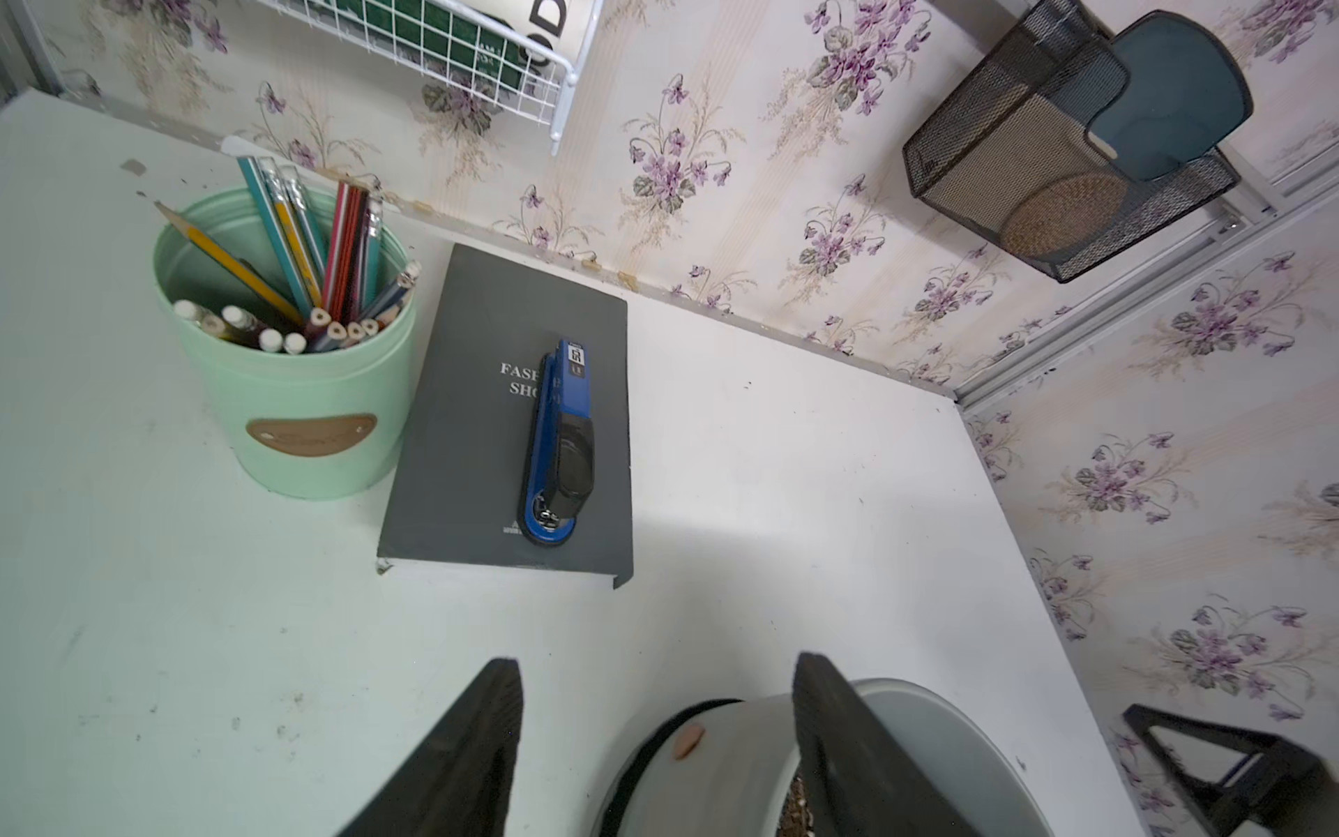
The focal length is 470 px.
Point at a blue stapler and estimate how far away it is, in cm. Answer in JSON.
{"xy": [560, 463], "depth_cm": 29.9}
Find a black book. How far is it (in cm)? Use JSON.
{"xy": [509, 309], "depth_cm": 41.6}
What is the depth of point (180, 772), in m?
0.233
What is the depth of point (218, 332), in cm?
19.6
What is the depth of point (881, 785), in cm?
6.6
